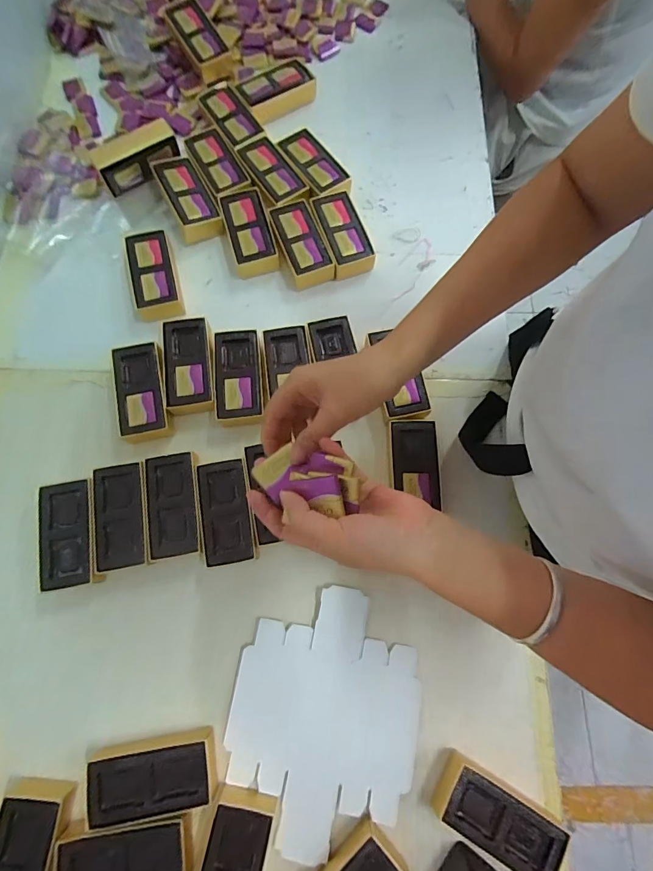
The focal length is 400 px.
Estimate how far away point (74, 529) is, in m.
0.43
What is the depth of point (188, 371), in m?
0.48
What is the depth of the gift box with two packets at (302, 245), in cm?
55.2
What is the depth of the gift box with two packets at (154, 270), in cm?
53.5
